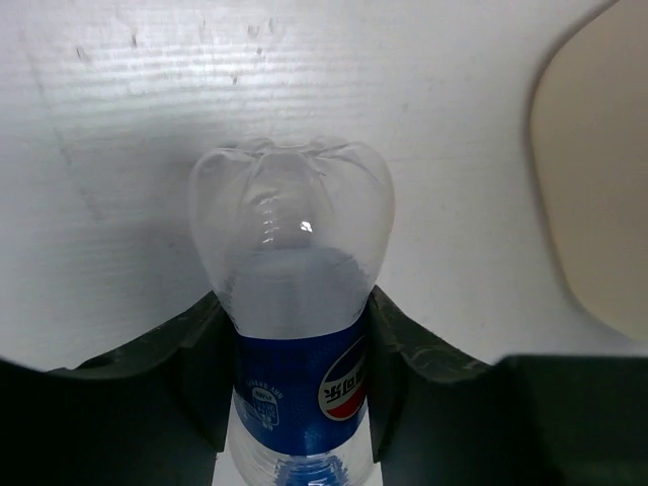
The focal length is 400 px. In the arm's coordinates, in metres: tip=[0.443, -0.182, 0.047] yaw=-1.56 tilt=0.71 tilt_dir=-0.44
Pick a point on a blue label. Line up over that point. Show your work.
Blue label: pixel (300, 394)
Going straight down, the gripper lands at: (302, 291)
Error right in the picture ≈ -0.013 m
Error up in the picture ≈ -0.015 m
Picture right, in the arm's axes = (cos(yaw), sin(yaw)) = (cos(-1.56), sin(-1.56)) = (0.011, -1.000)
Picture up, in the arm's axes = (-sin(yaw), cos(yaw)) = (1.000, 0.011)
Move = error right · picture right + error up · picture up = -0.013 · (0.011, -1.000) + (-0.015) · (1.000, 0.011) = (-0.015, 0.013) m
New position = tip + move = (0.443, -0.182) + (-0.015, 0.013) = (0.428, -0.169) m
Length of the move = √((-0.015)² + 0.013²) = 0.01985 m
Already lined up (within 0.02 m)? 0.01985 < 0.02, so yes
